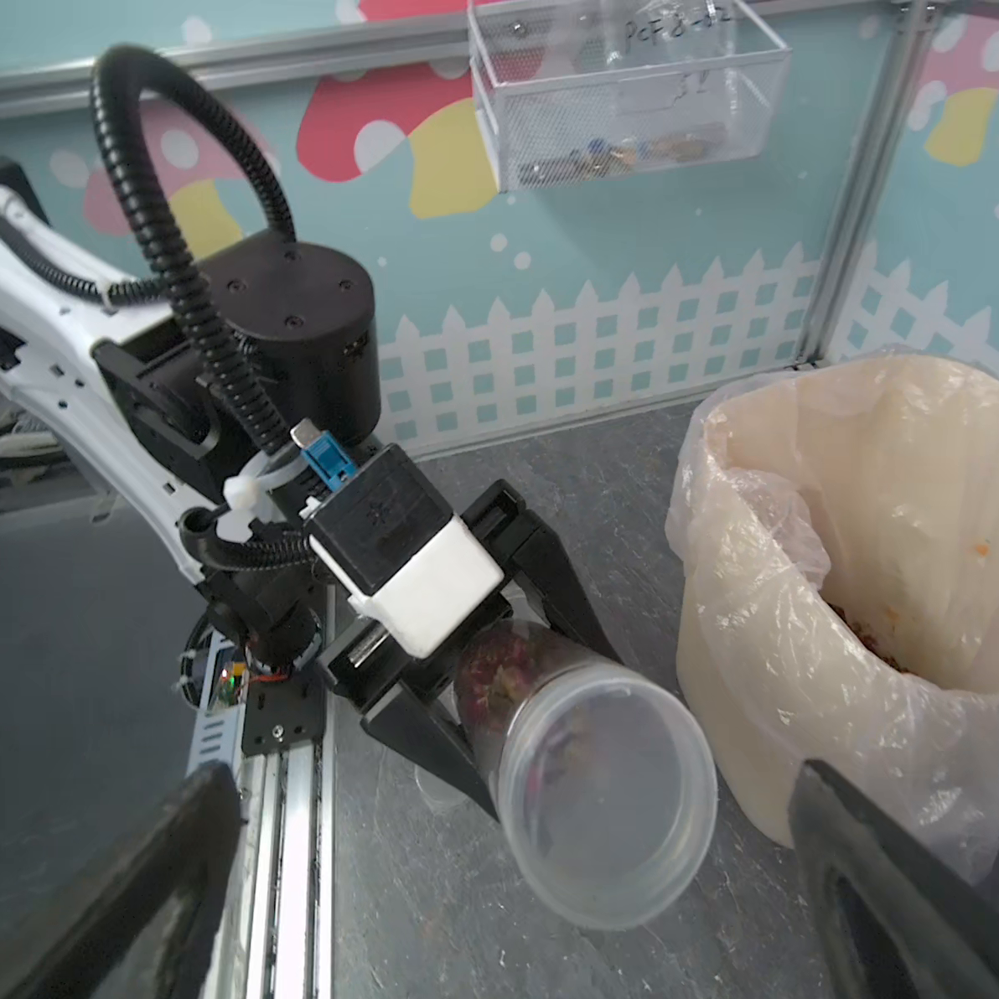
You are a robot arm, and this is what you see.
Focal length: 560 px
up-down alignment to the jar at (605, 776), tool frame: 3.5 centimeters down
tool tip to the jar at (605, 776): 5.3 centimeters
